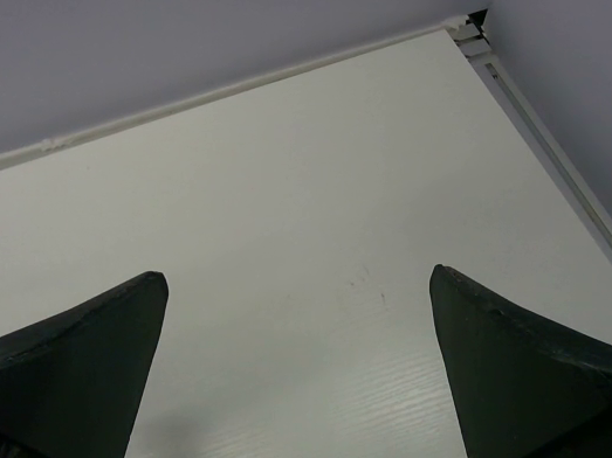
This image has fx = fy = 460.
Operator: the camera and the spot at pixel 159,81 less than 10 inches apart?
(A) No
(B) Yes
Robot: A
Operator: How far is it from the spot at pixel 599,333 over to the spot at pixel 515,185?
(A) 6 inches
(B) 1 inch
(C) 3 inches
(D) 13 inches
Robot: A
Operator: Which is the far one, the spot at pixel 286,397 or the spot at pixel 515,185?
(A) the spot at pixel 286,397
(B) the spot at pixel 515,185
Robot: B
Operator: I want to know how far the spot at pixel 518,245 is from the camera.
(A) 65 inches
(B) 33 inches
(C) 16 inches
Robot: C
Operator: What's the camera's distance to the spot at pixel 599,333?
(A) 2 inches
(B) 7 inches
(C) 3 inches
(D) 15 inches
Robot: D
